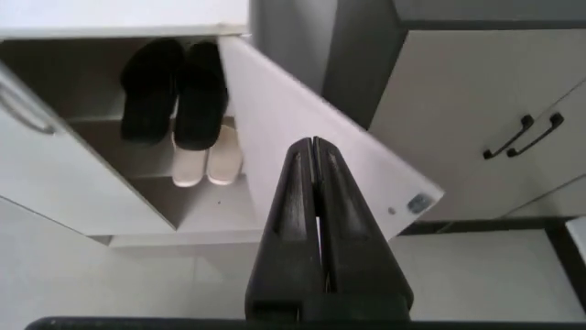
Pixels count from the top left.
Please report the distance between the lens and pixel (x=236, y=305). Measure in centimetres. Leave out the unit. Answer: 99
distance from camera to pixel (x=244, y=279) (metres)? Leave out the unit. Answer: 1.02
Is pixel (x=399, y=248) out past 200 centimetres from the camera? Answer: No
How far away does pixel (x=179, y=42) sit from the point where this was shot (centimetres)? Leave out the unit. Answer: 59
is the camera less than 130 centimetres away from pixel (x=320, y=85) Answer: Yes
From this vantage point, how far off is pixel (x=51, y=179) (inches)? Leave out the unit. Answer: 23
